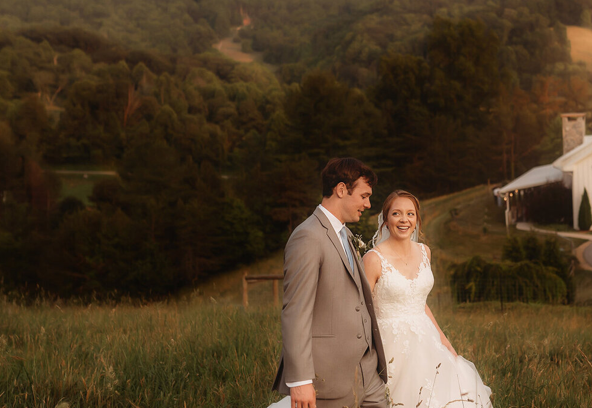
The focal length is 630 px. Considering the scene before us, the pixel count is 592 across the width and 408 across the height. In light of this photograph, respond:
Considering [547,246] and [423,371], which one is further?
[547,246]

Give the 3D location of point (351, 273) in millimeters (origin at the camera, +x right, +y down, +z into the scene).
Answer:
(273, 334, 3047)

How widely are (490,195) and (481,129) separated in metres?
21.9

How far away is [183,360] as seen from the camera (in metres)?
5.29

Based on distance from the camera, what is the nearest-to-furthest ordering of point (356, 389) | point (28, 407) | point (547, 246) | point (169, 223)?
point (356, 389)
point (28, 407)
point (547, 246)
point (169, 223)

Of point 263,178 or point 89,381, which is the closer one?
point 89,381

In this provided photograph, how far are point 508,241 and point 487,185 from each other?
31.2m

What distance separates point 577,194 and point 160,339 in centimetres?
3150

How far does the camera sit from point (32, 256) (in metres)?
54.6

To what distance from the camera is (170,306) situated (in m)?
10.7

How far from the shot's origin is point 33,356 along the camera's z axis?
5.14m

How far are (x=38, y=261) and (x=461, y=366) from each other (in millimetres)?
54910

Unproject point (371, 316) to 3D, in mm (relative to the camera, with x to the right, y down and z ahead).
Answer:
(384, 571, 3197)

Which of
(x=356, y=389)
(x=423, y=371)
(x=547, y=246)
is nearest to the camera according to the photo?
(x=356, y=389)

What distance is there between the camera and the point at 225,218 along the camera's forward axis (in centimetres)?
5050

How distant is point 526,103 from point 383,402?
239ft

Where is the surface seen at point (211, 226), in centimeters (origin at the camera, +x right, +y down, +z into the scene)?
(-648, 175, 4976)

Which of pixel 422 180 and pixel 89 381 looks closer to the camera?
pixel 89 381

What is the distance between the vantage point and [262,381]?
15.9ft

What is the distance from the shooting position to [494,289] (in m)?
19.1

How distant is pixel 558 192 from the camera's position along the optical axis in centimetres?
3422

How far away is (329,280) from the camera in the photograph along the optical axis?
3.00m

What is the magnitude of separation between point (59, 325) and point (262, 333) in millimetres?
2421
